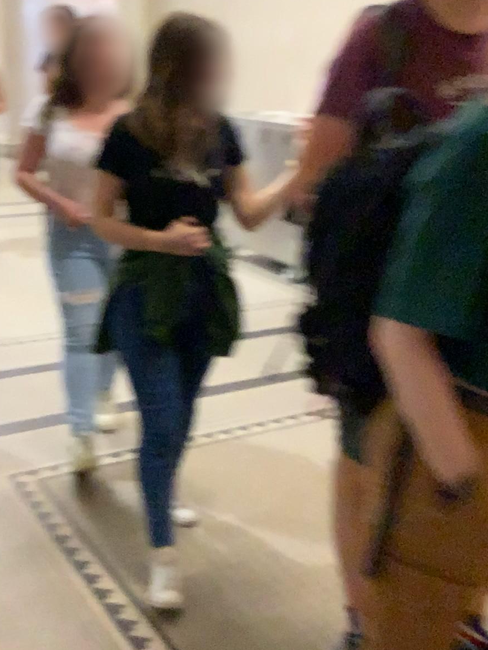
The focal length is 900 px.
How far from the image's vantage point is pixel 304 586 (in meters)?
2.52

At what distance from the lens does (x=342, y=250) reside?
135 cm

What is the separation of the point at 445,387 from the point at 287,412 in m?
2.53

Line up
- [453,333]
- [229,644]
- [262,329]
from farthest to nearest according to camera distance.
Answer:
1. [262,329]
2. [229,644]
3. [453,333]

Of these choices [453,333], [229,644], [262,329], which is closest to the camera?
[453,333]

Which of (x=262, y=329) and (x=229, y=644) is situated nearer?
(x=229, y=644)

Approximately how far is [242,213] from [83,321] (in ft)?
3.08

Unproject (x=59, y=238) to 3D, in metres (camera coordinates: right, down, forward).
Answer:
(-0.67, -0.31, 3.20)

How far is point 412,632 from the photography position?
137 cm

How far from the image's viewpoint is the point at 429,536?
4.17ft

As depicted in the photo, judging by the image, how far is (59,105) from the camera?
3.02 m

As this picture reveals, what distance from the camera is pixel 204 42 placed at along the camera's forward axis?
86.9 inches

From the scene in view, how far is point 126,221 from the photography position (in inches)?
93.6

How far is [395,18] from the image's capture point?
174cm

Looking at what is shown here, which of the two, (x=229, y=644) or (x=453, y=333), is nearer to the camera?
(x=453, y=333)

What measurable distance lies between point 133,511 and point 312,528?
0.57 meters

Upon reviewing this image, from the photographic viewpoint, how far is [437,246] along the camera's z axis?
1124 millimetres

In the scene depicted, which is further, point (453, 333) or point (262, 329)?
point (262, 329)

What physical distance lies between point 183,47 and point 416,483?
1338mm

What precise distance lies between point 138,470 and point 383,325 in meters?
1.40

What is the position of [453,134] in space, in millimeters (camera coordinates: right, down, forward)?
(254, -231, 1103)

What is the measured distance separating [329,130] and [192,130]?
0.67 metres

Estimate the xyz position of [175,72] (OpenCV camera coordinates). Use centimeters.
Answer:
(-17, -62, 220)
